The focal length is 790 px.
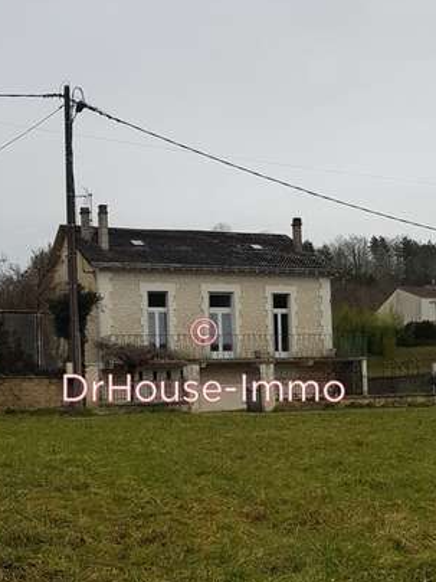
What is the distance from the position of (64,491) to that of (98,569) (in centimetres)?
168

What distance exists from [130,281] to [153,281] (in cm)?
78

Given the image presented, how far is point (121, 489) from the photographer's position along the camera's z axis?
5.65m

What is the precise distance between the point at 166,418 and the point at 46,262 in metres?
16.4

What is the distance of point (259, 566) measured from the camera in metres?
3.94

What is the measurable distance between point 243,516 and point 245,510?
0.13 meters

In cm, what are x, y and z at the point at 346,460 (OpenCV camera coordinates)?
(118, 155, 713)

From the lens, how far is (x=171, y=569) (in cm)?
394

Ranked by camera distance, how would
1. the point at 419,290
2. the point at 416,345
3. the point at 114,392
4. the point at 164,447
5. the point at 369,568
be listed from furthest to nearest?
the point at 419,290
the point at 416,345
the point at 114,392
the point at 164,447
the point at 369,568

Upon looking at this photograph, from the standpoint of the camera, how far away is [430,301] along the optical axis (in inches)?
2182

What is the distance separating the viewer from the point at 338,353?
26584 millimetres

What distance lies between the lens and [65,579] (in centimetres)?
377

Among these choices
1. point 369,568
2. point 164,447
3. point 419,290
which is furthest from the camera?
point 419,290

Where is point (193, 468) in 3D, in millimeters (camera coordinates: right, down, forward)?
(-209, 1521, 6611)

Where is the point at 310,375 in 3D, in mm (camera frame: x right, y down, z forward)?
(3059, 2816, 26019)

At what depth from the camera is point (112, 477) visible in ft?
19.9

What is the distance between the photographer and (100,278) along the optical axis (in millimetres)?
24239

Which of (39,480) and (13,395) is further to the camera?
(13,395)

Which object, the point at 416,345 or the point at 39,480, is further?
the point at 416,345

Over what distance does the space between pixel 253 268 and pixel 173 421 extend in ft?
44.8

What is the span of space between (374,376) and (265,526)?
24.5 meters

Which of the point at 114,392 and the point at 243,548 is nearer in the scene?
the point at 243,548

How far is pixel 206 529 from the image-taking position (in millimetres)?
4663
